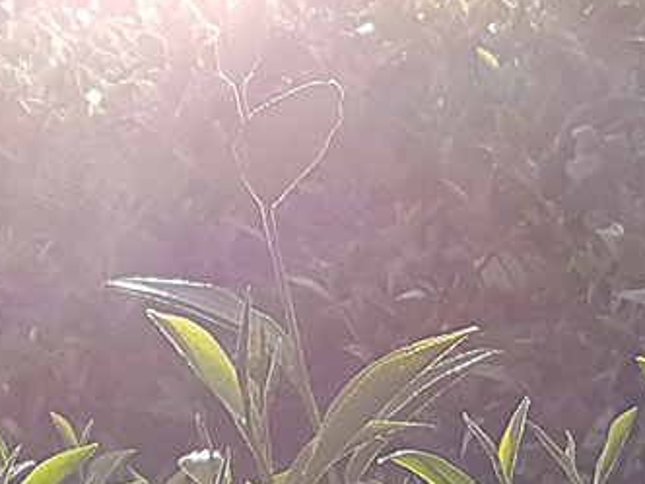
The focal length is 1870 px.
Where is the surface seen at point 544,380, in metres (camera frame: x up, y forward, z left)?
(-0.20, 2.94, -0.30)

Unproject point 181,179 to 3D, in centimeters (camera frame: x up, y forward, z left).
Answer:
(11, 333, 24)

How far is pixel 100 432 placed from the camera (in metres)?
3.34

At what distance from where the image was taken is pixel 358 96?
3.28 m

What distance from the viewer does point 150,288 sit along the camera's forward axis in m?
1.06

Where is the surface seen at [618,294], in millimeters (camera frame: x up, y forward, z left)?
(-70, 2708, -363)

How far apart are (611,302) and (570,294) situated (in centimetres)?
7

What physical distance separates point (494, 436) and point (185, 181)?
677 mm

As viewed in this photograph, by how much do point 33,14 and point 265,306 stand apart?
6.27 ft

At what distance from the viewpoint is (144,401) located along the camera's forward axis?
10.6ft

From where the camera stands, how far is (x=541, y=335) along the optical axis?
2911 millimetres

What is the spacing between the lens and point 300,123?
97 cm

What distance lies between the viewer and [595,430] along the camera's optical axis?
2792 millimetres

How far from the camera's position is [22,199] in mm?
3625

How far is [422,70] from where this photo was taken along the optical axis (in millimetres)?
3372

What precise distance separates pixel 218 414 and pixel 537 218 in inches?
26.4

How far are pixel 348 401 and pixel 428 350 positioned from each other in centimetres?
5

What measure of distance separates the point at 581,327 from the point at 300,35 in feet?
3.09
